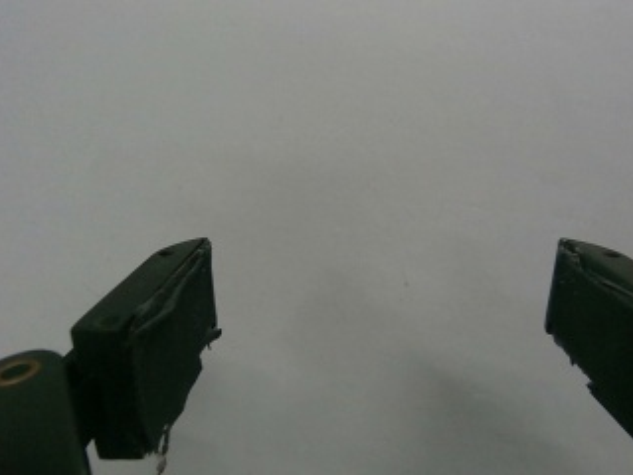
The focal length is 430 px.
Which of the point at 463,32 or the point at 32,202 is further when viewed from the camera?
the point at 463,32

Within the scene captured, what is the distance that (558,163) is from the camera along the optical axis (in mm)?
174

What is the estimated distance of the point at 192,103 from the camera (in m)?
0.19

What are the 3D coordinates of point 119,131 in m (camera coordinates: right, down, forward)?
(-0.081, -0.044, 0.182)

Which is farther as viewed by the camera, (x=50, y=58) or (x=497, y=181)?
(x=50, y=58)

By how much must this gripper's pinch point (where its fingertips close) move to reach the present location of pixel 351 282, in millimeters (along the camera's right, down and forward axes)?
(-4, 8, 32)

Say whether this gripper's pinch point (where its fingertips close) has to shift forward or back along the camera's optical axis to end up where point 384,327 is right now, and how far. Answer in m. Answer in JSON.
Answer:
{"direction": "forward", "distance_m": 0.023}

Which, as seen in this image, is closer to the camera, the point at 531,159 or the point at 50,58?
the point at 531,159

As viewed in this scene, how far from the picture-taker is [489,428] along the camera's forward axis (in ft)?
0.39

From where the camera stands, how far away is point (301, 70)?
20.5 centimetres

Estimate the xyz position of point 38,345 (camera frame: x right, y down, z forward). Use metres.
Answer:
(-0.083, 0.032, 0.133)

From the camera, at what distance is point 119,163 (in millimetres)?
173

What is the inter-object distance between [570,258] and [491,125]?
117mm

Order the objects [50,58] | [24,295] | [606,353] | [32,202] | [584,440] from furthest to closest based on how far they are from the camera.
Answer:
[50,58] > [32,202] > [24,295] > [584,440] > [606,353]

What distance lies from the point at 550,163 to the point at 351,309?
4.28 inches

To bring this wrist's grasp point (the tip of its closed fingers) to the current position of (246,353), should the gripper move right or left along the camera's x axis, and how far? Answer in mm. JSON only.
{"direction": "left", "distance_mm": 37}

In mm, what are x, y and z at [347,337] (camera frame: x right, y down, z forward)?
(10, 31, 133)

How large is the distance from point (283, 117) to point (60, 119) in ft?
0.31

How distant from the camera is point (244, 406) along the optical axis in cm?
12.3

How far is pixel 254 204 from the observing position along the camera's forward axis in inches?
6.35

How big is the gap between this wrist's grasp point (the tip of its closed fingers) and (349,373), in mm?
38

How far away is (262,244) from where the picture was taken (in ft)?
0.50

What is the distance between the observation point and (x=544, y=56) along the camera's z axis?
21.4 centimetres

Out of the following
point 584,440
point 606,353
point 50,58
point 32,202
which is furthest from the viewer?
point 50,58

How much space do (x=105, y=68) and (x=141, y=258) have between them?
11.0 cm

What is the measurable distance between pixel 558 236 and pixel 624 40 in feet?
0.50

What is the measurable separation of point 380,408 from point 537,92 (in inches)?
6.53
